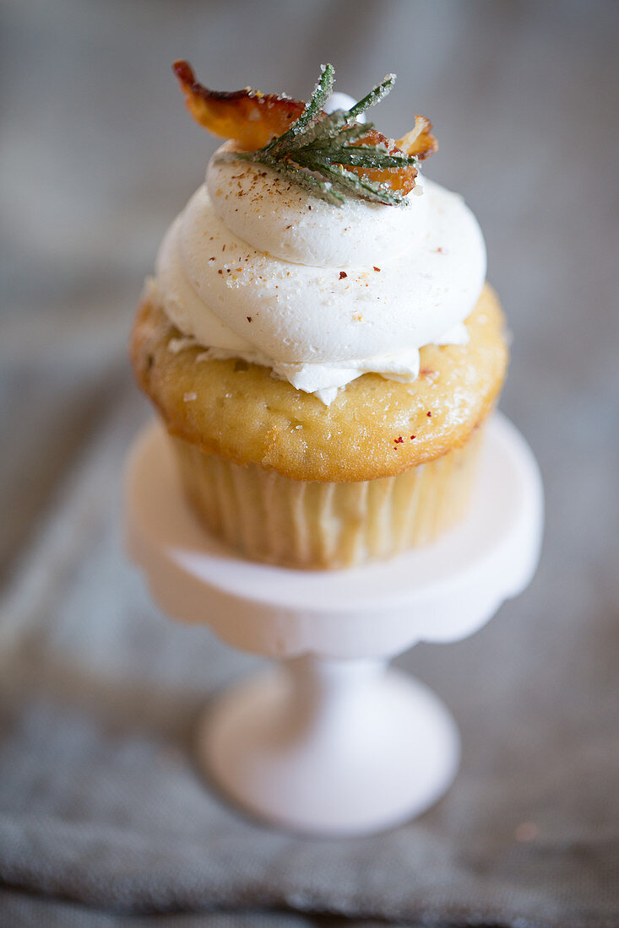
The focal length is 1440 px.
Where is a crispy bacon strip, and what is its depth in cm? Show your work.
Pixel: (279, 116)
Endpoints: (182, 90), (426, 157)
Size in the image = sqrt((426 - 182)**2 + (157 - 90)**2) = 253 px
Actual size ~ 4.5 cm
Distance = focal length * actual size / size in the image = 1440 * 4.5 / 253 = 25.6 cm
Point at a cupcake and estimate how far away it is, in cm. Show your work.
Pixel: (321, 333)
Endpoints: (295, 103), (343, 563)
Size in the image = sqrt((343 - 295)**2 + (563 - 103)**2) = 462 px
Actual size ~ 8.3 cm
Distance = focal length * actual size / size in the image = 1440 * 8.3 / 462 = 25.9 cm
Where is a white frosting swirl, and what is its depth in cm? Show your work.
Pixel: (319, 277)
Endpoints: (157, 263), (480, 288)
Size in the image = sqrt((480 - 157)**2 + (288 - 263)**2) = 324 px
Actual size ~ 5.7 cm
Distance = focal length * actual size / size in the image = 1440 * 5.7 / 324 = 25.3 cm
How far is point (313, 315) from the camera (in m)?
0.247
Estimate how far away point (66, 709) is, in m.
0.344
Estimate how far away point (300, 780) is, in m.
0.324
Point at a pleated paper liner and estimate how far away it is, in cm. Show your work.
Pixel: (327, 509)
Endpoints: (193, 509), (467, 504)
Size in the image = sqrt((467 - 193)**2 + (509 - 504)**2) = 274 px
Actual size ~ 5.2 cm
Distance = focal length * actual size / size in the image = 1440 * 5.2 / 274 = 27.3 cm
